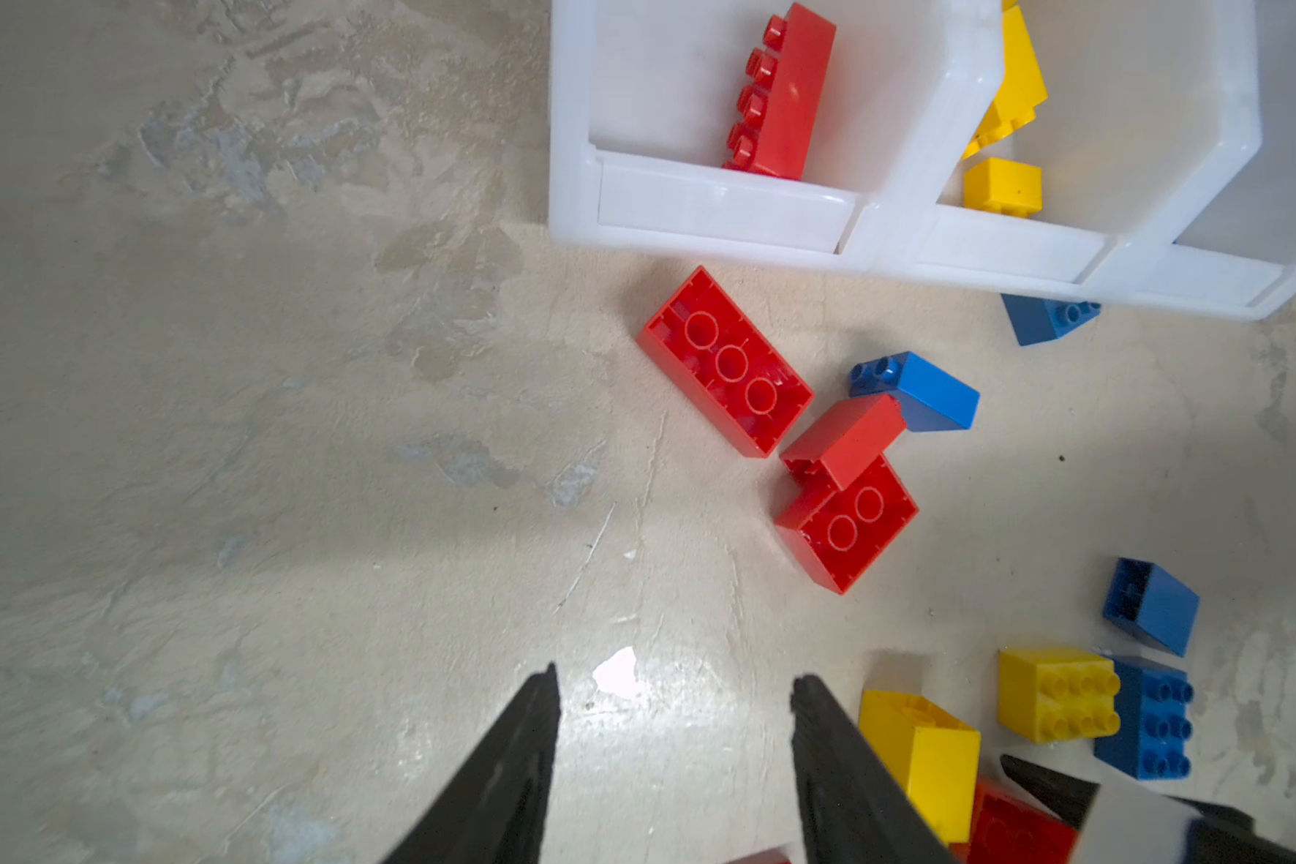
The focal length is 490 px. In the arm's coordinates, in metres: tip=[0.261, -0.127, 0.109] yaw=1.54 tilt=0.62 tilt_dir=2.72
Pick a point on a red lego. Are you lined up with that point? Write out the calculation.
Red lego: pixel (777, 104)
Spot straight below the gripper: (606, 596)
Error right in the image ≈ 0.055 m
Error up in the image ≈ 0.170 m
Image right, in the arm's axes = (cos(yaw), sin(yaw)) = (cos(1.54), sin(1.54)) = (0.031, 1.000)
Image up, in the arm's axes = (-sin(yaw), cos(yaw)) = (-1.000, 0.031)
Move = error right × image right + error up × image up = 0.055 × (0.031, 1.000) + 0.170 × (-1.000, 0.031) = (-0.168, 0.060) m
New position = tip + move = (0.261, -0.127) + (-0.168, 0.060) = (0.093, -0.067) m
Distance to move = √((-0.168)² + 0.060²) = 0.178 m
Lined up (within 0.02 m)? 0.178 ≥ 0.02, so no
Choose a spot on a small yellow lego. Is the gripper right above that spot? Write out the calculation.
Small yellow lego: pixel (924, 742)
Spot straight below the gripper: (606, 596)
Error right in the image ≈ 0.116 m
Error up in the image ≈ -0.050 m
Image right, in the arm's axes = (cos(yaw), sin(yaw)) = (cos(1.54), sin(1.54)) = (0.031, 1.000)
Image up, in the arm's axes = (-sin(yaw), cos(yaw)) = (-1.000, 0.031)
Move = error right × image right + error up × image up = 0.116 × (0.031, 1.000) + (-0.050) × (-1.000, 0.031) = (0.054, 0.114) m
New position = tip + move = (0.261, -0.127) + (0.054, 0.114) = (0.315, -0.013) m
Distance to move = √(0.054² + 0.114²) = 0.126 m
Lined up (within 0.02 m)? 0.126 ≥ 0.02, so no
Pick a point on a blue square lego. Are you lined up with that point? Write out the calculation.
Blue square lego: pixel (1153, 608)
Spot straight below the gripper: (606, 596)
Error right in the image ≈ 0.268 m
Error up in the image ≈ -0.018 m
Image right, in the arm's axes = (cos(yaw), sin(yaw)) = (cos(1.54), sin(1.54)) = (0.031, 1.000)
Image up, in the arm's axes = (-sin(yaw), cos(yaw)) = (-1.000, 0.031)
Move = error right × image right + error up × image up = 0.268 × (0.031, 1.000) + (-0.018) × (-1.000, 0.031) = (0.026, 0.267) m
New position = tip + move = (0.261, -0.127) + (0.026, 0.267) = (0.287, 0.140) m
Distance to move = √(0.026² + 0.267²) = 0.268 m
Lined up (within 0.02 m)? 0.268 ≥ 0.02, so no
